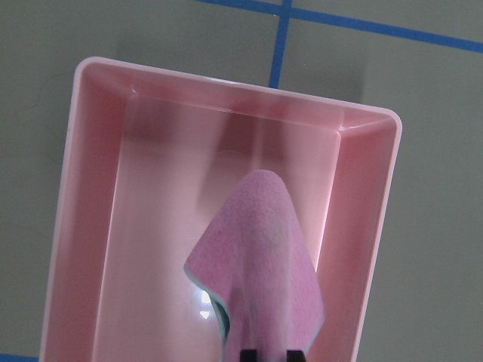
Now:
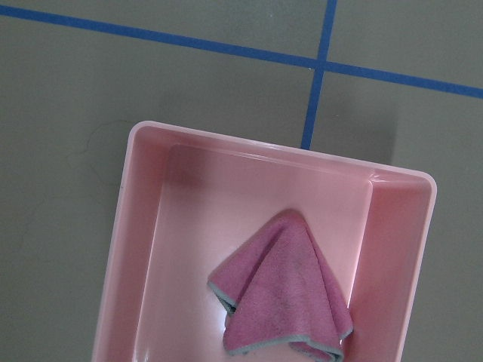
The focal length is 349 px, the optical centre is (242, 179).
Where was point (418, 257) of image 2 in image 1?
[384, 198]
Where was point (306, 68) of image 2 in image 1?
[271, 14]
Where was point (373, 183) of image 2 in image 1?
[341, 133]
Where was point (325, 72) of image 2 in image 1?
[291, 19]
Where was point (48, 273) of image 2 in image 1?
[2, 237]
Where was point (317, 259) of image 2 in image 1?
hidden
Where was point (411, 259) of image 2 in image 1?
[377, 201]
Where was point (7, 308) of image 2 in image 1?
out of view
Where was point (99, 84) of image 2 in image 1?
[49, 31]
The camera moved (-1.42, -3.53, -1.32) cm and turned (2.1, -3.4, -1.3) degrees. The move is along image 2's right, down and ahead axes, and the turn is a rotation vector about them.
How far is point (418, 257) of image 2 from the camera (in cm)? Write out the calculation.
In image 1: (384, 198)
Lens distortion: small
Corrected for the turn = (384, 198) rotated by (-2.1, 3.4, 1.3) degrees = (409, 215)
Shift in y = 215 - 257 = -42 px
Pixels from centre = 215 - 179 = 36 px
Depth = (focal length × move down - pixels from centre × move ahead) / shift = (349 × (-3.53) - 36 × (-1.32)) / (-42) = (-1231.97 - (-47.52)) / (-42) = -1184.45 / (-42) = 28.2 cm
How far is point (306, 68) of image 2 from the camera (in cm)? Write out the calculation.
In image 1: (271, 14)
Lens distortion: small
Corrected for the turn = (271, 14) rotated by (-2.1, 3.4, 1.3) degrees = (295, 29)
Shift in y = 29 - 68 = -39 px
Pixels from centre = 29 - 179 = -150 px
Depth = (focal length × move down - pixels from centre × move ahead) / shift = (349 × (-3.53) - (-150) × (-1.32)) / (-39) = (-1231.97 - 198) / (-39) = -1429.97 / (-39) = 36.7 cm
